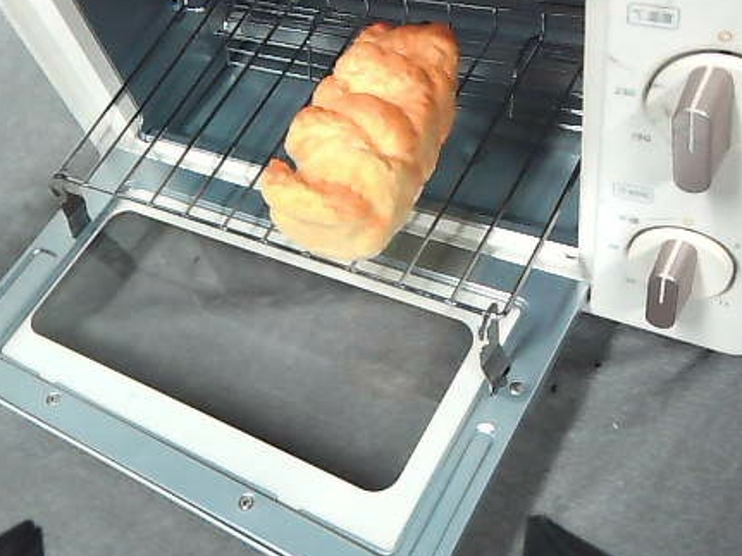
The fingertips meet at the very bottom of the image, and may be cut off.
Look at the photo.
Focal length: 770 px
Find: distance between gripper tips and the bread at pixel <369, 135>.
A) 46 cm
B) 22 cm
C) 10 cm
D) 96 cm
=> B
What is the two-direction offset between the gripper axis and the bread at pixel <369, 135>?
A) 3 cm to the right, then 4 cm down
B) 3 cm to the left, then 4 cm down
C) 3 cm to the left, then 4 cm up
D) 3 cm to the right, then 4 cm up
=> D
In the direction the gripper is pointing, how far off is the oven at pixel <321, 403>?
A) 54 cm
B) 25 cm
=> B
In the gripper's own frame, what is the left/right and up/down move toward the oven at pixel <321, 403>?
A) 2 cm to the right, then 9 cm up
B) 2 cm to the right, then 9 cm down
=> B
